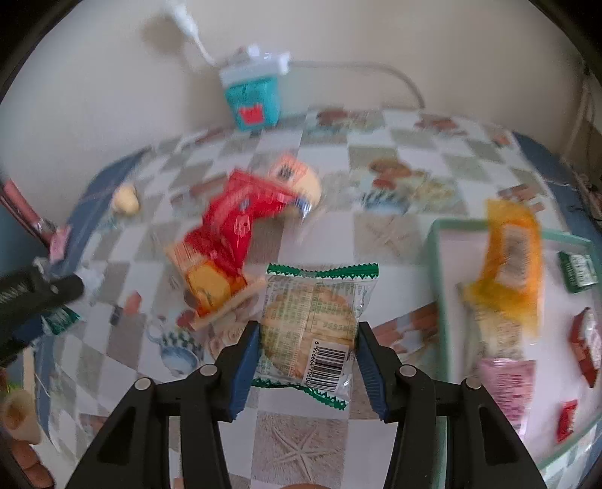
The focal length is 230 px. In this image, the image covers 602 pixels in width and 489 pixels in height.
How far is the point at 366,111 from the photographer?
33.0 centimetres

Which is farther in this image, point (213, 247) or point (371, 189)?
point (371, 189)

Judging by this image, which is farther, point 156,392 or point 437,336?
point 437,336

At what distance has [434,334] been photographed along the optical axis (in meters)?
0.153

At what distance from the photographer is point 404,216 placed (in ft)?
0.691

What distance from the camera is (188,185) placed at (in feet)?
0.953

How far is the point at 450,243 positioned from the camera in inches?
7.23

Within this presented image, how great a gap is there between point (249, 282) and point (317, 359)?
0.092 metres

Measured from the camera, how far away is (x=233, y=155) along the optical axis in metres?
0.308

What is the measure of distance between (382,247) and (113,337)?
0.993 ft

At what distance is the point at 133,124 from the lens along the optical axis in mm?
363

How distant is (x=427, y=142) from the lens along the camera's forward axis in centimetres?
27.0

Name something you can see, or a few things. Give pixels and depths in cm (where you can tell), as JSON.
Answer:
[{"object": "clear green-edged cracker packet", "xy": [314, 327]}, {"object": "white green-rimmed tray", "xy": [442, 301], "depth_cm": 13.9}]

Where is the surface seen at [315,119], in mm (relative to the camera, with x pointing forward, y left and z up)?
(333, -17, 244)

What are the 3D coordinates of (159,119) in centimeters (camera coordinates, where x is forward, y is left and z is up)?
(36.8, 32.8, 32.8)

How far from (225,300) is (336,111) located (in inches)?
14.30

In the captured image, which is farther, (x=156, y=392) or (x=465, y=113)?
(x=465, y=113)

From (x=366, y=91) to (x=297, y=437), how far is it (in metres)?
0.492
